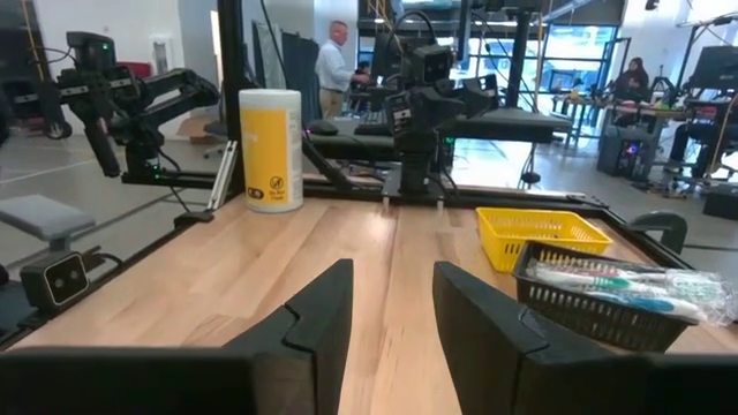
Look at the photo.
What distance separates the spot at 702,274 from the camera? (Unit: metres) 0.347 m
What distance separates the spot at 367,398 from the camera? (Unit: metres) 0.299 m
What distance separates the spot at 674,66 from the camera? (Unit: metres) 4.303 m
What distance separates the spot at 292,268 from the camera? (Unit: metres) 0.495 m
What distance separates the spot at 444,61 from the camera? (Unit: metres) 0.561 m
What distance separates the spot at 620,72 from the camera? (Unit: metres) 4.534 m
